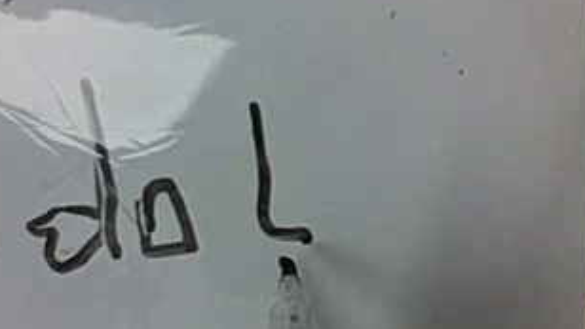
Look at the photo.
To back away from the black lettering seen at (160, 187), should the gripper move toward the left or right side of the image?

Right.

Does the black lettering come after or before the image centre in a right-to-left scan?

After.

